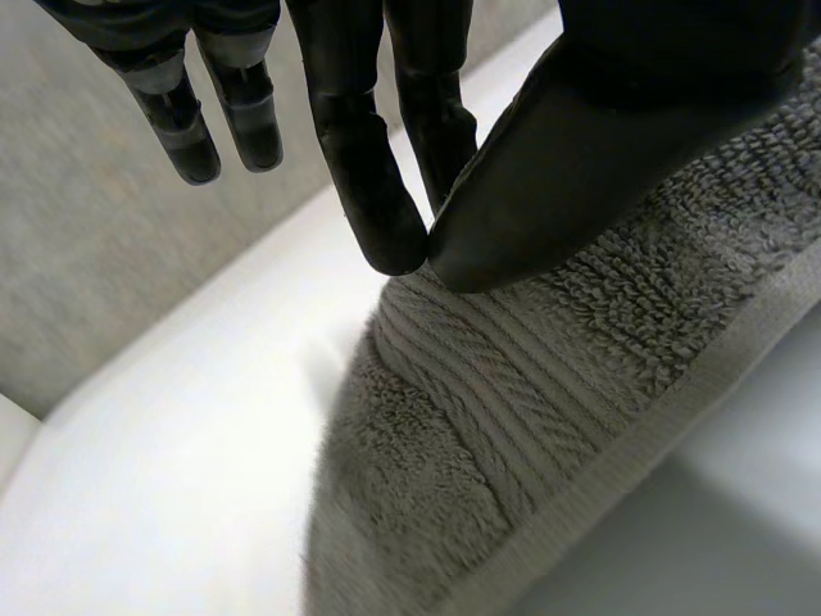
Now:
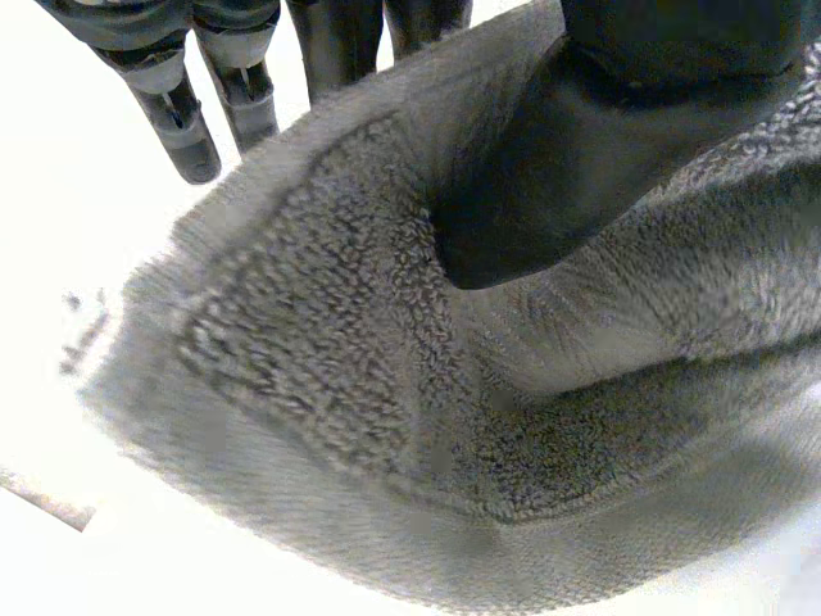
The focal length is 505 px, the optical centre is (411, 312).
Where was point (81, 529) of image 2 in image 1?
[42, 419]
